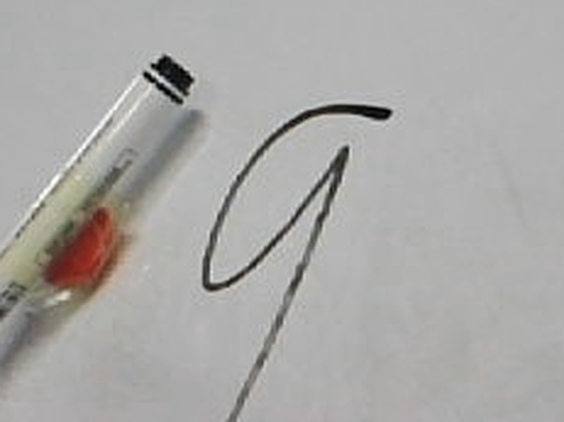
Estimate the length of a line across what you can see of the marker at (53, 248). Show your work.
Real size: about 2.9 cm
Endpoints: (21, 223), (92, 279)
Size in the image = sqrt((92 - 21)^2 + (279 - 223)^2) = 90 px
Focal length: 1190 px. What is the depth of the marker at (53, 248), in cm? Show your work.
Distance from the camera = focal length * real size / size in the image = 1190 * 2.9 / 90 = 38.3 cm
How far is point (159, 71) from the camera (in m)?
0.360
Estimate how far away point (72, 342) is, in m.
0.366
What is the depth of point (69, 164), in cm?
36.4
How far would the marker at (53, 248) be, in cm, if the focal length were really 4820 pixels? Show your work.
Distance from the camera = focal length * real size / size in the image = 4820 * 2.9 / 90 = 155.3 cm
